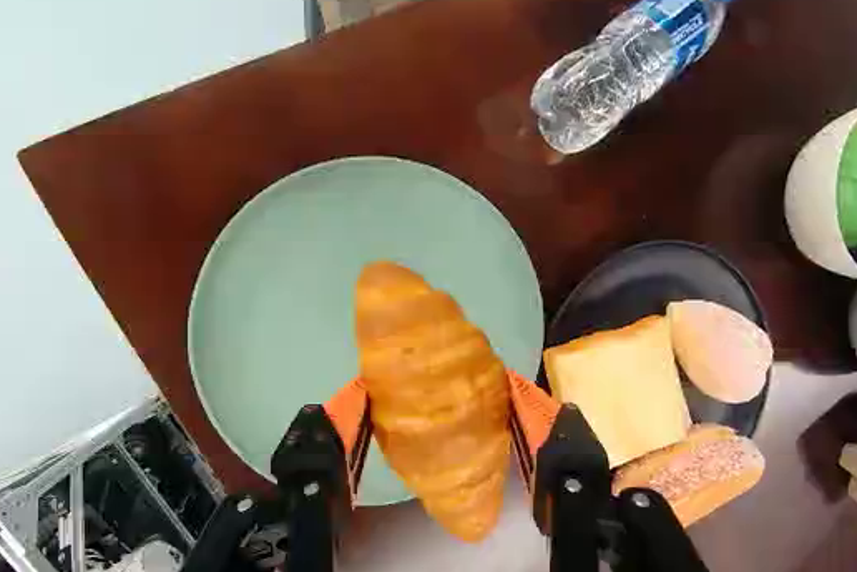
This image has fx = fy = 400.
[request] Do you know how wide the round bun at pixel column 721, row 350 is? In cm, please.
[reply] 9.2 centimeters
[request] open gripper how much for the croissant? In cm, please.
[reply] 5.9 centimeters
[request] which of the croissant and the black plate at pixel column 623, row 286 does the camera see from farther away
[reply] The black plate
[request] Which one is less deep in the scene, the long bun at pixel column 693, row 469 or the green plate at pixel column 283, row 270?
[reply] The green plate
